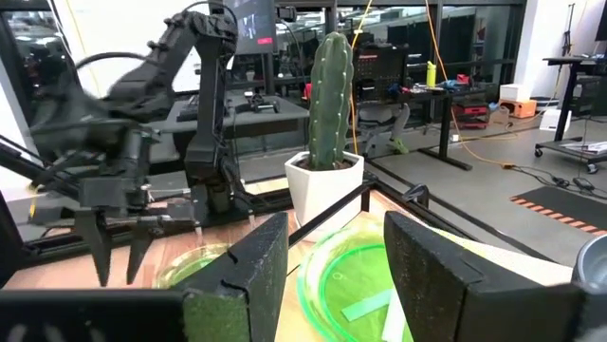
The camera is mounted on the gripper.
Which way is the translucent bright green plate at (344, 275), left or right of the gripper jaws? Right.
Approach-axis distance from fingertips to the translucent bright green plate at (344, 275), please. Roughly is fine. 0.11 m.
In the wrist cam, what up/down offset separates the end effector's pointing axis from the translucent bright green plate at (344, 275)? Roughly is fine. 0.11 m down.
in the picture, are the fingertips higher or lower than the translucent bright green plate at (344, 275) Higher.
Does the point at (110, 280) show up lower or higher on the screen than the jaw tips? Lower.
